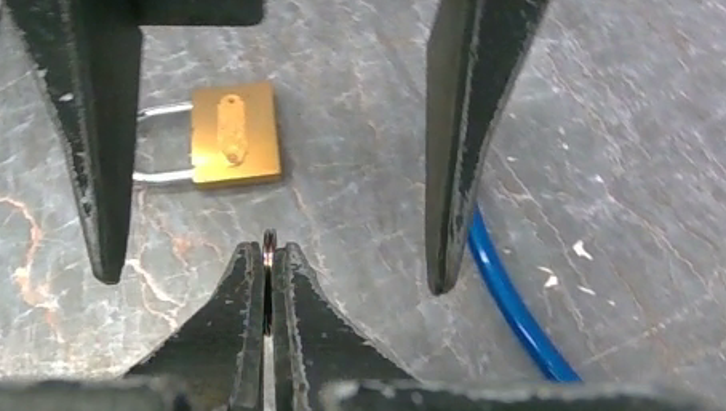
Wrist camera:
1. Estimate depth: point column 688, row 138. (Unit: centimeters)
roughly 41.8 cm
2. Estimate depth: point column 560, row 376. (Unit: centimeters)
roughly 34.4 cm
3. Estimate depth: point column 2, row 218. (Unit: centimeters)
roughly 38.5 cm
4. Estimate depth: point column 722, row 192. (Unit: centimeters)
roughly 40.2 cm
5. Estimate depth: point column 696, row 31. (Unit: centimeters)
roughly 45.5 cm
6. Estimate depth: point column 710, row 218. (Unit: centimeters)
roughly 39.4 cm
